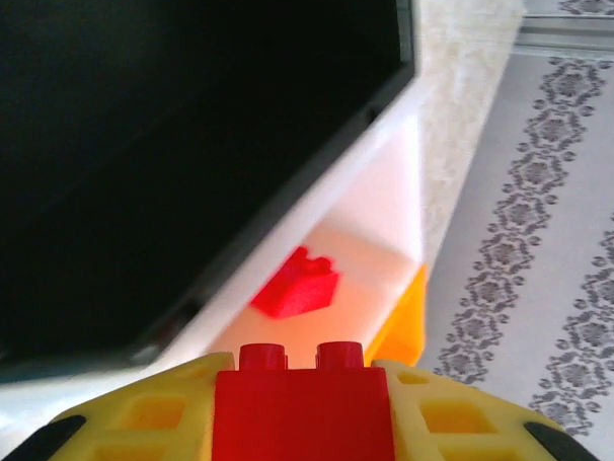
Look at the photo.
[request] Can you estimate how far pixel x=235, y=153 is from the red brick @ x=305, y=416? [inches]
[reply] approximately 3.5 inches
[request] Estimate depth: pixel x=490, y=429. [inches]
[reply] approximately 2.5 inches
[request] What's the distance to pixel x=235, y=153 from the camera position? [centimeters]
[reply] approximately 13.4 centimeters
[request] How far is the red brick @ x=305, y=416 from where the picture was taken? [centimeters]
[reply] approximately 7.0 centimeters
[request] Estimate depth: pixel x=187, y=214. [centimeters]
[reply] approximately 11.9 centimeters
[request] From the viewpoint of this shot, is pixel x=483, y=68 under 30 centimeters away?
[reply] no
